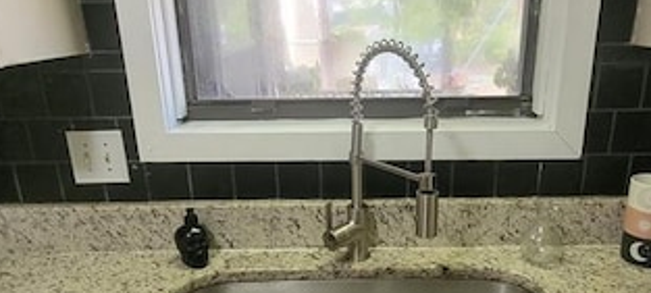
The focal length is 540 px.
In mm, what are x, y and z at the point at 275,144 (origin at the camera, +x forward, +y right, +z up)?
(1154, -103, 1)

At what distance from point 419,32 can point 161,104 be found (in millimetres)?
566

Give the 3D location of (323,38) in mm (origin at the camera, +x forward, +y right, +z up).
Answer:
(1201, -2, 231)

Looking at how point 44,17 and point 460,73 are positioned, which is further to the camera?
point 460,73

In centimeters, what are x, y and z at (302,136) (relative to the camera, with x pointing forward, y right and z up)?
(115, -5, 2)

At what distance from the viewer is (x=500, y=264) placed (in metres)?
1.09

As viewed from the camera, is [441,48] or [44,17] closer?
[44,17]

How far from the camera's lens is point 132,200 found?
123 centimetres

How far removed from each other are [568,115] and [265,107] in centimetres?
65

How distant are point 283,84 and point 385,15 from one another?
0.27m

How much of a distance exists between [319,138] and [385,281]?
335 millimetres

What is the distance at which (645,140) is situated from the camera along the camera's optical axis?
3.66ft

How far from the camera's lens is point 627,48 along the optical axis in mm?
1079

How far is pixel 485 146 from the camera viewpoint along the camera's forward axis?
3.71 feet

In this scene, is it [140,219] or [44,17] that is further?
[140,219]

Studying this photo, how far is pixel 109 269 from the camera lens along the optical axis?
1.14 m

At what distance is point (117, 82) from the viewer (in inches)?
45.6

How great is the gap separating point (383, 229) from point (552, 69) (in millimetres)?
489

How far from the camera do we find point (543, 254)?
1094mm

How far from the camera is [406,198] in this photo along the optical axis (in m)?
1.19

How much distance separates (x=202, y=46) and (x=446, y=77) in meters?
0.54
